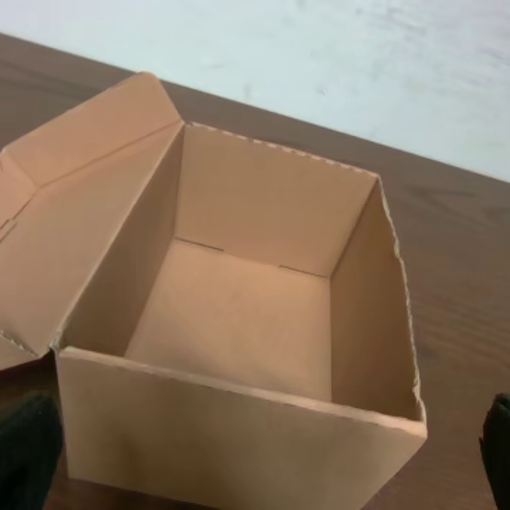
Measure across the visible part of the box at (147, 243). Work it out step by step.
Physical size ≈ 21.7 cm
Endpoints: (93, 481), (177, 112)
Size in the image = √((177 - 93)² + (481 - 112)²) = 378 px
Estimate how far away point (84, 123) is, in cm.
31.0
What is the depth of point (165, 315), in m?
0.302
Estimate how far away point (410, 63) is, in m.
0.555
